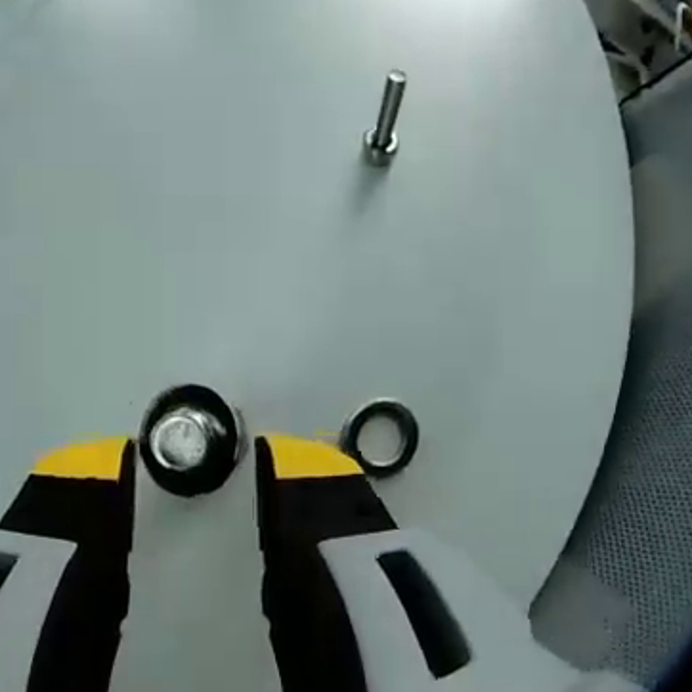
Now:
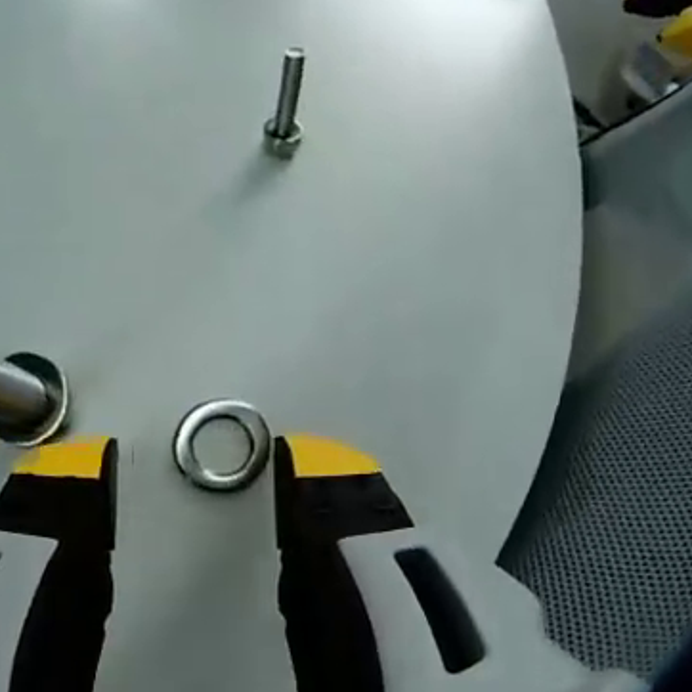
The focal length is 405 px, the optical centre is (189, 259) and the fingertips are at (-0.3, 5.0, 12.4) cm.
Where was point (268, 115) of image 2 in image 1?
[365, 128]
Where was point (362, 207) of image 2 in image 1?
[456, 205]
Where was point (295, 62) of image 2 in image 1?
[397, 85]
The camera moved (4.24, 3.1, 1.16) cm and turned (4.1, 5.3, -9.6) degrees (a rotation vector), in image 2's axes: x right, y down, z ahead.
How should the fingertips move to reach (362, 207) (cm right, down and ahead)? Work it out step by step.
Match in image 1: (456, 205)
Lens distortion: large, but it mostly cancels out here
With the camera's turn undone = (456, 205) rotated by (-4.1, -5.3, 9.6) degrees = (407, 276)
Shift in y = 276 - 207 = 69 px
Pixels from centre = 276 - 259 = 17 px
Depth = (focal length * move down - pixels from centre * move ahead) / shift = (405 * 3.1 - 17 * 1.16) / 69 = (1255.5 - 19.72) / 69 = 1235.78 / 69 = 17.9 cm
Right of the camera ≈ 8.3 cm
Down from the camera ≈ -2.5 cm
Offset = (right, down, depth) - fingertips = (8.3, -2.5, 17.9) - (-0.3, 5.0, 12.4) = (8.6, -7.5, 5.5) cm
Between the fingers? no
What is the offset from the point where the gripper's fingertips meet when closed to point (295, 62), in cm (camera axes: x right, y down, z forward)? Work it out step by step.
Match in image 1: (397, 85)
Lens distortion: large, but it mostly cancels out here
With the camera's turn undone = (397, 85) rotated by (-4.1, -5.3, 9.6) degrees = (369, 156)
Shift in y = 156 - 62 = 94 px
Pixels from centre = 156 - 259 = -103 px
Depth = (focal length * move down - pixels from centre * move ahead) / shift = (405 * 3.1 - (-103) * 1.16) / 94 = (1255.5 - (-119.48)) / 94 = 1374.98 / 94 = 14.6 cm
Right of the camera ≈ 4.3 cm
Down from the camera ≈ -7.9 cm
Offset = (right, down, depth) - fingertips = (4.3, -7.9, 14.6) - (-0.3, 5.0, 12.4) = (4.6, -12.9, 2.2) cm
Between the fingers? no
